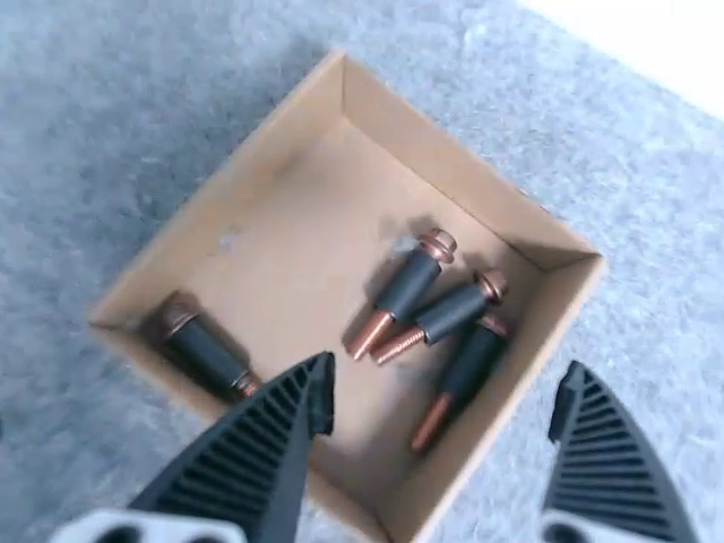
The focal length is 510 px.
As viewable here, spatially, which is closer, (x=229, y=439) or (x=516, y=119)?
(x=229, y=439)

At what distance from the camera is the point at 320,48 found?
0.294 m

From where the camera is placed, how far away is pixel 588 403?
10.3 centimetres

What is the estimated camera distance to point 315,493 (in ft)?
0.683

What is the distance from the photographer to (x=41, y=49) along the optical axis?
0.266 m

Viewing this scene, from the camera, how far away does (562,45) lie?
12.31 inches

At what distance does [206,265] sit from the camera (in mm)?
257

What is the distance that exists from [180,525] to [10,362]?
0.694 feet

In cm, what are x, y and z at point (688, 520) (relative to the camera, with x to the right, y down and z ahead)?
(4.6, 3.7, 7.6)

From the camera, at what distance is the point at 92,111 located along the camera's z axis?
26.4cm

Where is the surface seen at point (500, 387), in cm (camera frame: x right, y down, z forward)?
(5.3, 5.0, 22.1)

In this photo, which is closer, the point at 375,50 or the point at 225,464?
the point at 225,464

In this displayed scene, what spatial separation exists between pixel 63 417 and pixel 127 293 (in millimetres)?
74

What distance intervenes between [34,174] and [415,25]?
0.735 feet

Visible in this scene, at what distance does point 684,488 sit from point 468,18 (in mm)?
294

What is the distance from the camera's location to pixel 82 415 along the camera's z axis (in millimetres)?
234

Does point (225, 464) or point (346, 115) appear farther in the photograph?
point (346, 115)

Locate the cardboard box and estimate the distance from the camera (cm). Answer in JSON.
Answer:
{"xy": [223, 196], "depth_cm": 22.5}
